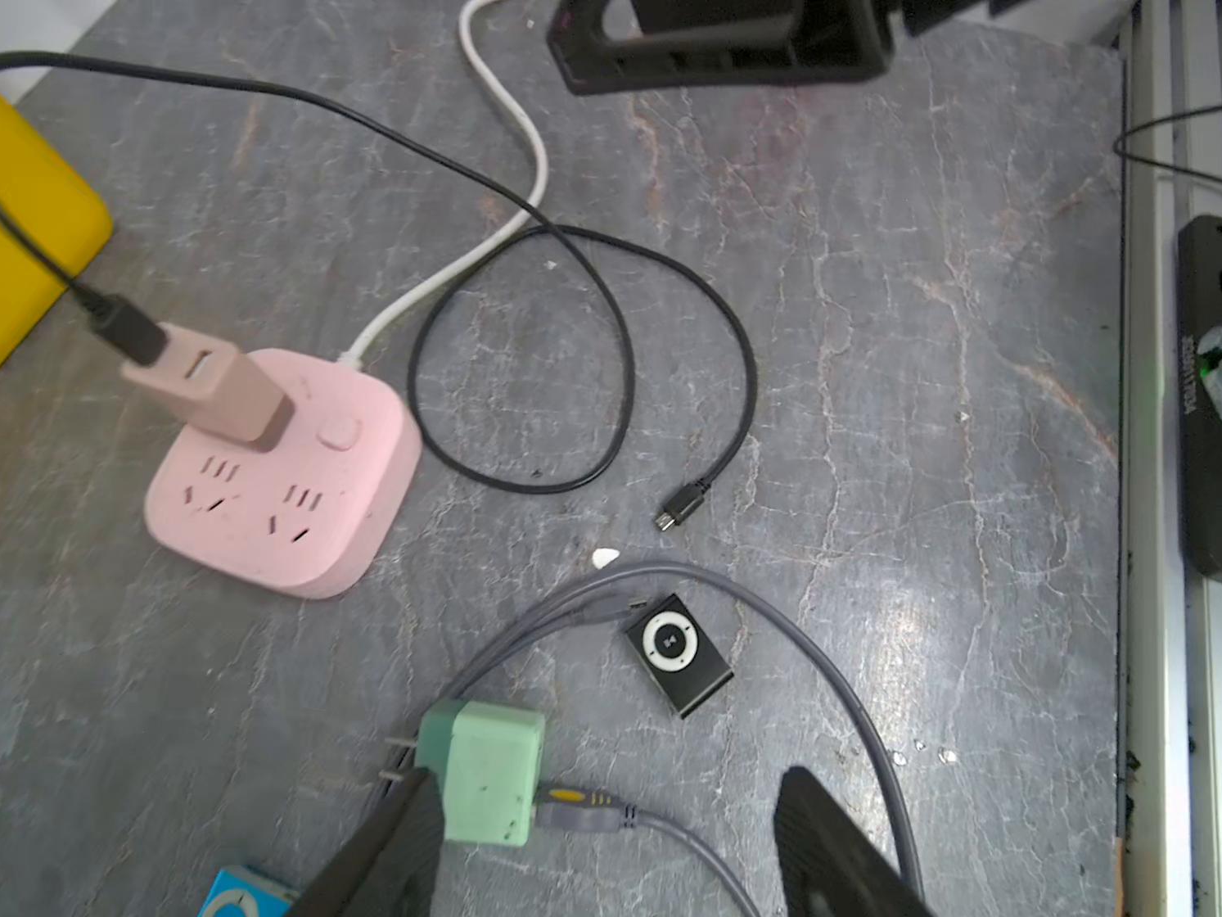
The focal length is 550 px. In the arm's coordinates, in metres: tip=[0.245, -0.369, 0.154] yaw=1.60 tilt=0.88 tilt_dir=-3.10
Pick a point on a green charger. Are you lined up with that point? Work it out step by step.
Green charger: pixel (483, 779)
Going straight down, the gripper lands at: (608, 764)
Gap right in the image: about -0.046 m
Gap up in the image: about -0.004 m
Image right, in the arm's axes = (cos(yaw), sin(yaw)) = (cos(1.60), sin(1.60)) = (-0.029, 1.000)
Image up, in the arm's axes = (-sin(yaw), cos(yaw)) = (-1.000, -0.029)
Move = gap right * image right + gap up * image up = -0.046 * (-0.029, 1.000) + (-0.004) * (-1.000, -0.029) = (0.005, -0.046) m
Goal = tip + move = (0.245, -0.369) + (0.005, -0.046) = (0.250, -0.415) m
Length of the move = sqrt(0.005^2 + (-0.046)^2) = 0.046 m
Lined up (within 0.02 m)? 0.046 >= 0.02, so no
